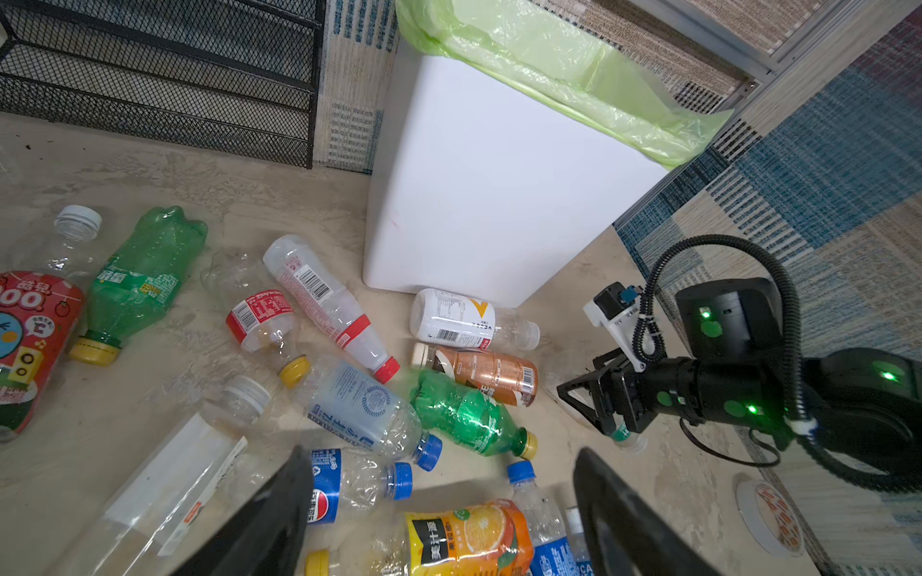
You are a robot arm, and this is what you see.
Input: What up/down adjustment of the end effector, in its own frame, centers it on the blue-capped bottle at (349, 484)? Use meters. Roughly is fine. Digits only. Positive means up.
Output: -0.19
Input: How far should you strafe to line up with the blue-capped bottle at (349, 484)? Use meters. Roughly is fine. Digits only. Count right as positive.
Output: -0.09
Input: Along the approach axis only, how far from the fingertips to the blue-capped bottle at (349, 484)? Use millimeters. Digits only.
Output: 114
